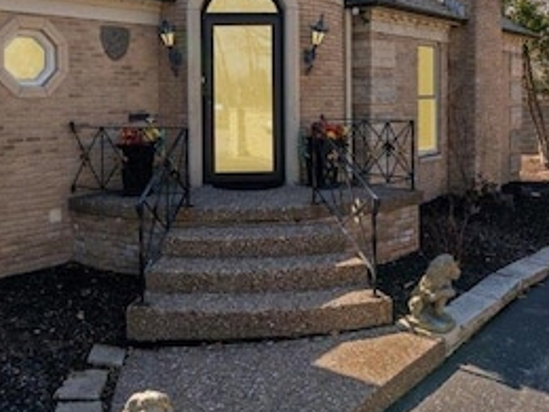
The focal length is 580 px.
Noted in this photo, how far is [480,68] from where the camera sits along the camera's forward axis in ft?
37.5

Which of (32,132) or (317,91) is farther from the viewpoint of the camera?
(317,91)

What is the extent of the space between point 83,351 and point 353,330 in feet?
8.16

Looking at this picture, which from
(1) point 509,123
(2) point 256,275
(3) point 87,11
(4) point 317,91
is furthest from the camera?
(1) point 509,123

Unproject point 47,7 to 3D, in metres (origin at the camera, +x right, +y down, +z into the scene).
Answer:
(-2.82, -2.46, 6.78)

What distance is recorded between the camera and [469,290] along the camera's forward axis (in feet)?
23.0

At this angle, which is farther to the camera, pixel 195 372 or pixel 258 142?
pixel 258 142

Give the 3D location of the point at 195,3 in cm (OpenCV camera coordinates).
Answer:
(-114, -290, 789)

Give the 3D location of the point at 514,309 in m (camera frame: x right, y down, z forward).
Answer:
(2.64, 1.09, 6.88)

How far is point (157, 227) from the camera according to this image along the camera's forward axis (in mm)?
6824

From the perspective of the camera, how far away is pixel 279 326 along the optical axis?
560cm

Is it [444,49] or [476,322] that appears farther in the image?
[444,49]

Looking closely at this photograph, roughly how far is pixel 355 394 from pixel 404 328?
55.6 inches

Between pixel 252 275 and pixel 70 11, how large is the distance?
4.08m

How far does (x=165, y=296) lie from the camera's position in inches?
232

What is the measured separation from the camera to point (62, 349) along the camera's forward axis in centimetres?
535

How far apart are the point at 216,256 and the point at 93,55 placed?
3216 millimetres

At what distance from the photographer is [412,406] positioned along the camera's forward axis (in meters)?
4.88

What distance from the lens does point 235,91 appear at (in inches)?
327

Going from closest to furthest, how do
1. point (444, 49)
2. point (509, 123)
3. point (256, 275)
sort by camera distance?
point (256, 275) < point (444, 49) < point (509, 123)

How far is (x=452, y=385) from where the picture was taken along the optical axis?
17.1ft

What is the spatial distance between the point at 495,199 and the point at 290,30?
18.6 ft

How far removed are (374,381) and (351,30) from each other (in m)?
6.07
